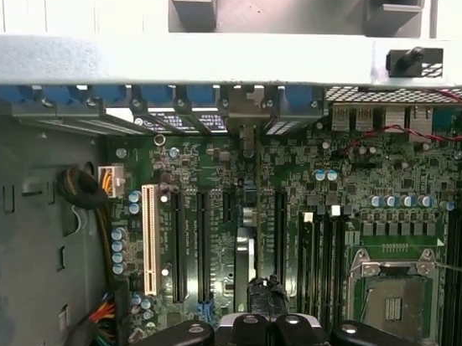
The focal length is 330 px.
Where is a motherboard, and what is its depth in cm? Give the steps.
Location: (329, 213)
Edges: (112, 236), (448, 232)
Size in the image = √((448 − 112)² + (236 − 232)²) = 336 px
Actual size ≈ 27.2 cm
Depth = focal length × actual size ÷ size in the image = 330 × 27.2 ÷ 336 = 26.7 cm
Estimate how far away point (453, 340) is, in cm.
27.7
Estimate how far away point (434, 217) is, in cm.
27.0
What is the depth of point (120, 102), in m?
0.149
